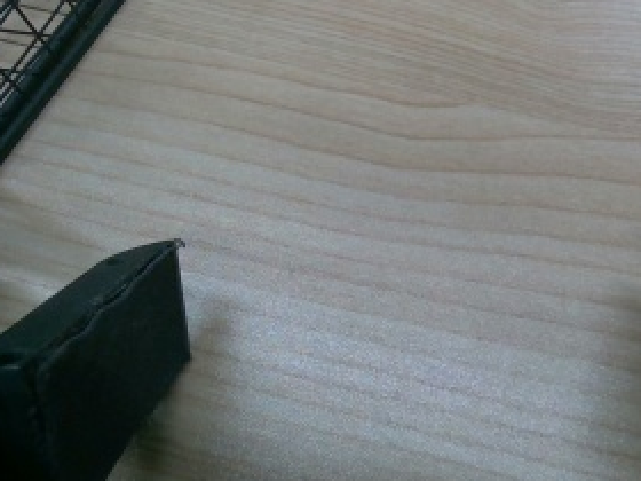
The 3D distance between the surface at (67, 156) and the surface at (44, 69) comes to 1.1 inches.
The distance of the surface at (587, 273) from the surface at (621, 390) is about 0.9 inches.
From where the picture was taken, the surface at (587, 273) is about 3.8 inches away.
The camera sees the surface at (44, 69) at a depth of 5.3 inches.
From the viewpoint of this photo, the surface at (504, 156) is 4.4 inches away.
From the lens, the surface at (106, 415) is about 2.7 inches away.
